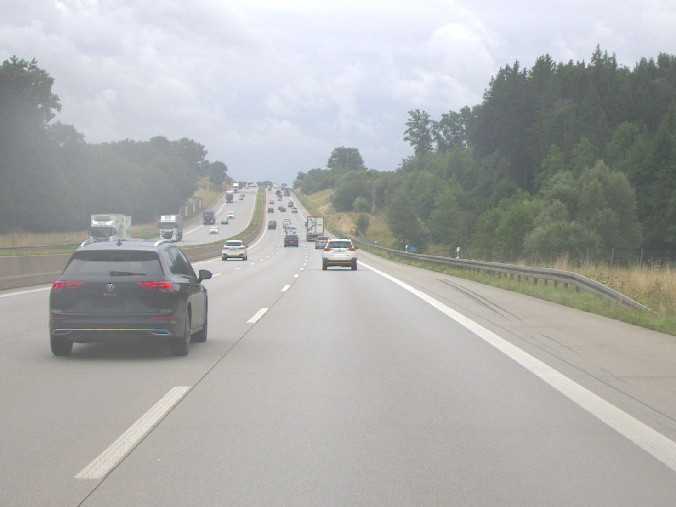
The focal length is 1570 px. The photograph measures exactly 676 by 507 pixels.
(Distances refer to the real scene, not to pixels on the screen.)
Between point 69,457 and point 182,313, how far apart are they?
7000 millimetres

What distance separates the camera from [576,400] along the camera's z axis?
15.0m

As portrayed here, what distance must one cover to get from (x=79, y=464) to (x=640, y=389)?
292 inches

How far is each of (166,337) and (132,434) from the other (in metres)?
5.00

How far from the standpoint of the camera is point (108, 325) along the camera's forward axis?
55.8 feet

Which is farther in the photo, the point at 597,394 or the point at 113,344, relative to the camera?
the point at 113,344

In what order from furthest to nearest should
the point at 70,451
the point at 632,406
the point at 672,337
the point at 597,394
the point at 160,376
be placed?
the point at 672,337, the point at 160,376, the point at 597,394, the point at 632,406, the point at 70,451

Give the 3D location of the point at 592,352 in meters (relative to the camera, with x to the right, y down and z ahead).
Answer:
(3.40, 1.32, 21.07)

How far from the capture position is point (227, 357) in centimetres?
1969

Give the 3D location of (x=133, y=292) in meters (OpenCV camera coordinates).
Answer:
(-2.22, 0.41, 17.07)

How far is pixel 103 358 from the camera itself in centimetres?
1934

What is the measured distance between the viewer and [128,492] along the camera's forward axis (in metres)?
9.48

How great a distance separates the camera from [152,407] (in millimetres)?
14035

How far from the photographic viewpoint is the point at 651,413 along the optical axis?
1388 cm

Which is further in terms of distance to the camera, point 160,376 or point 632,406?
point 160,376

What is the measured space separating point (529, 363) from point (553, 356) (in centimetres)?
111

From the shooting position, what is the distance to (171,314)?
1727cm

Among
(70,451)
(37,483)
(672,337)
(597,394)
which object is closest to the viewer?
(37,483)

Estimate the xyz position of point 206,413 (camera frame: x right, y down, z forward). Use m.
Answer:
(-1.14, 1.38, 13.62)

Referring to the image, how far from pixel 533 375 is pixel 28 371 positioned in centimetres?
559

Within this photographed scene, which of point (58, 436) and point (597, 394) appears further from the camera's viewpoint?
point (597, 394)

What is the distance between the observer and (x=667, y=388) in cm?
1617

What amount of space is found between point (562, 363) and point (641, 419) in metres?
5.77
